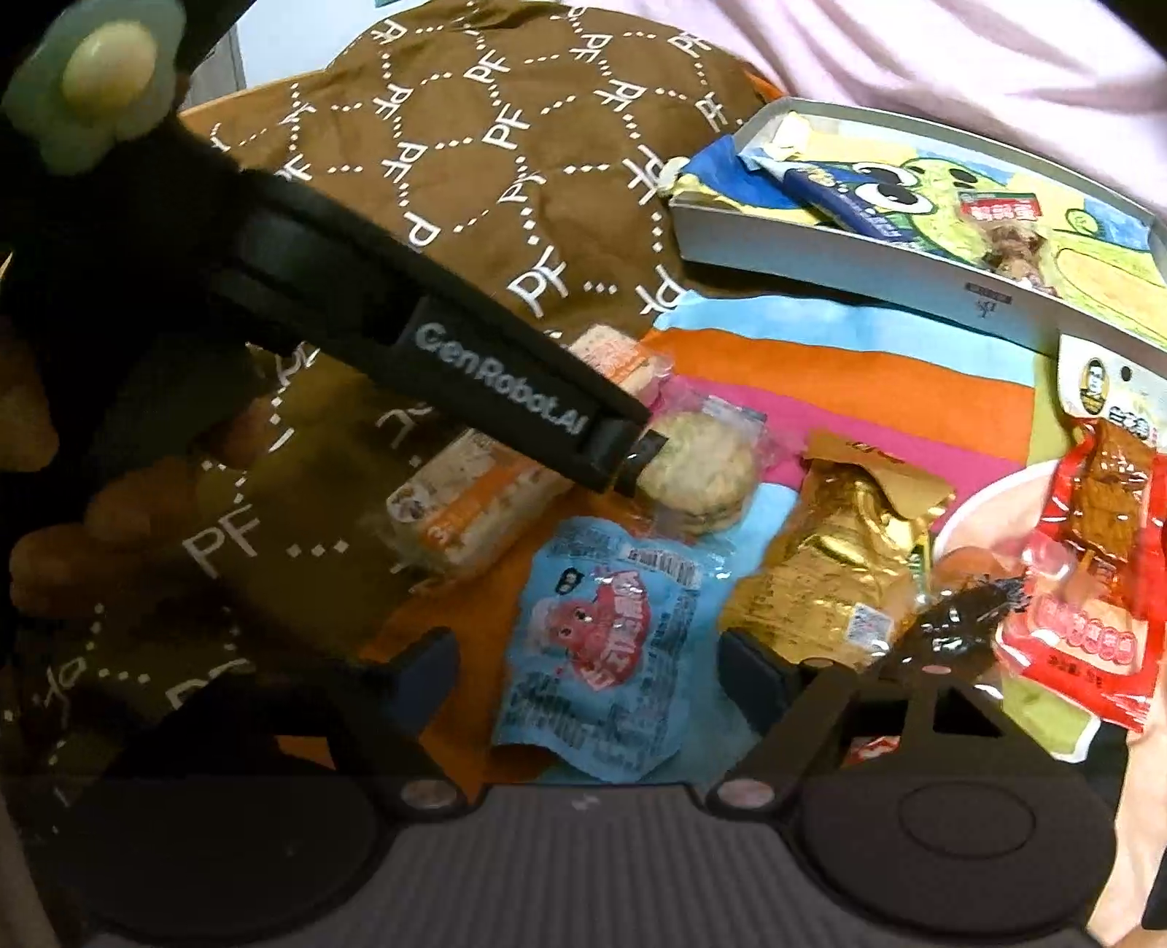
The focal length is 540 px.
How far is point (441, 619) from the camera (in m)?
0.168
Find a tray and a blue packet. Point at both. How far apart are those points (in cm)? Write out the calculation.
Tray: pixel (982, 301), depth ≈ 18.4 cm
Blue packet: pixel (613, 607), depth ≈ 16.9 cm
Difference in the image plane ≈ 21.1 cm
Depth difference = 18.4 - 16.9 = 1.5 cm
Straight-line distance = √(difference in the image plane² + depth difference²) = √(21.1² + 1.5²) = 21.2 cm
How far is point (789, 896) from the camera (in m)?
0.039
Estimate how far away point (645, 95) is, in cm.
26.1
